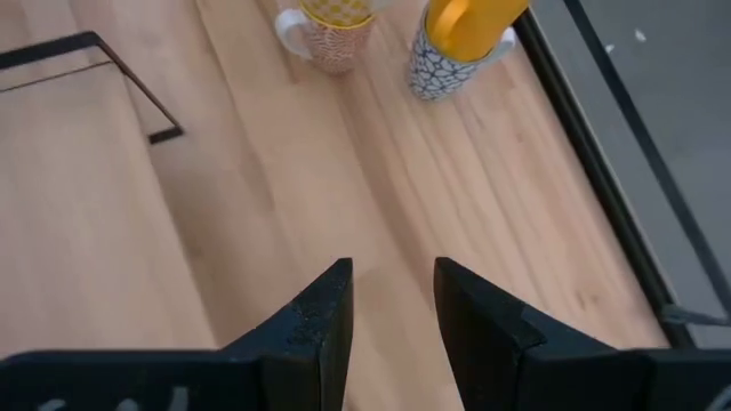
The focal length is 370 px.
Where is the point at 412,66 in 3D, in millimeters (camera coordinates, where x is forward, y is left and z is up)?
(426, -56, 164)

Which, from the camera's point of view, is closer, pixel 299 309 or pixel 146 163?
pixel 299 309

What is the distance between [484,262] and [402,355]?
148 mm

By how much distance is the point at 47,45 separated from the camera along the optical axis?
24.7 cm

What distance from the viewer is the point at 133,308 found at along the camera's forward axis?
0.835 ft

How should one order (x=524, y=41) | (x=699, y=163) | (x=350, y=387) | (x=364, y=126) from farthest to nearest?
(x=699, y=163)
(x=524, y=41)
(x=364, y=126)
(x=350, y=387)

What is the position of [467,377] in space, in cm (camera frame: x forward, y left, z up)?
(8.4, -2.4, -3.8)

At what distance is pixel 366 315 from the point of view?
42.2 centimetres

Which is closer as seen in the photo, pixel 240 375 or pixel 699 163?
pixel 240 375

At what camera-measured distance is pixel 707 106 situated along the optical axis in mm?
1628

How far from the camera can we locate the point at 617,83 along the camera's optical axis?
158.3 centimetres

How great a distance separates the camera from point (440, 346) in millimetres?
427

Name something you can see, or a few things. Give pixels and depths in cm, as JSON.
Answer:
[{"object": "orange mug", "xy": [464, 33], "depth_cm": 33.7}]

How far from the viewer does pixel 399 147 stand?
0.462m

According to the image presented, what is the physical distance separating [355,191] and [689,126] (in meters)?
1.857

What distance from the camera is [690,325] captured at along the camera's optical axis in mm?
455

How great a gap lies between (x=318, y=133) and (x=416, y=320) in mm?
249

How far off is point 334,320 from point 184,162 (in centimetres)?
41.0
